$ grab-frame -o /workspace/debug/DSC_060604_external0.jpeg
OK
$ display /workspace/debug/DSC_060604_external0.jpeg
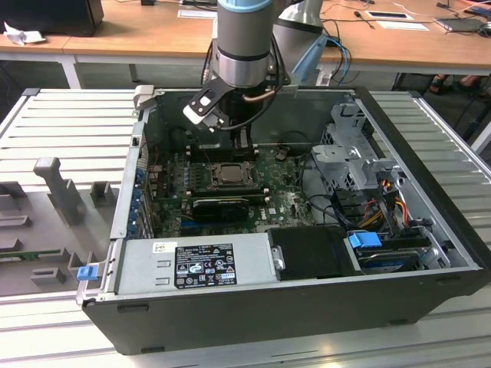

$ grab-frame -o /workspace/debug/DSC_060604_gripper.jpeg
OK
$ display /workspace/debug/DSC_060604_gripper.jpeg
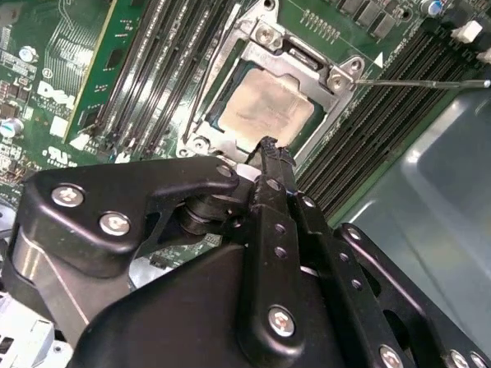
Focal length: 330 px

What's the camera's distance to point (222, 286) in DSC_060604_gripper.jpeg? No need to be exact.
Along the camera's viewing axis, point (222, 286) in DSC_060604_gripper.jpeg is 7 cm out.

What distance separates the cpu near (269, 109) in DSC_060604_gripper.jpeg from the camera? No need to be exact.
Measured from the camera, the cpu near (269, 109) in DSC_060604_gripper.jpeg is 18 cm away.

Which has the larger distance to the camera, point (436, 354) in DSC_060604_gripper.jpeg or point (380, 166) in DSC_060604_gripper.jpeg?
Between point (380, 166) in DSC_060604_gripper.jpeg and point (436, 354) in DSC_060604_gripper.jpeg, the one that lies farther from the camera is point (380, 166) in DSC_060604_gripper.jpeg.

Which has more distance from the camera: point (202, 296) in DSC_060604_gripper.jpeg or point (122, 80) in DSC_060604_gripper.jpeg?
Of point (122, 80) in DSC_060604_gripper.jpeg and point (202, 296) in DSC_060604_gripper.jpeg, the camera is farther from point (122, 80) in DSC_060604_gripper.jpeg.

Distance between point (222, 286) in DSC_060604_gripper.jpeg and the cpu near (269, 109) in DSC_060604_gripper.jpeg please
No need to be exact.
distance from point (222, 286) in DSC_060604_gripper.jpeg to the cpu near (269, 109) in DSC_060604_gripper.jpeg is roughly 12 cm

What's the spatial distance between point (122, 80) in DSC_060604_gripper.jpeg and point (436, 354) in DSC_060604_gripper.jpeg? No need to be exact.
The straight-line distance between point (122, 80) in DSC_060604_gripper.jpeg and point (436, 354) in DSC_060604_gripper.jpeg is 17 cm.

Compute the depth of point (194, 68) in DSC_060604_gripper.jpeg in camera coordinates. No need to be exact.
Point (194, 68) in DSC_060604_gripper.jpeg appears at a camera distance of 17 cm.

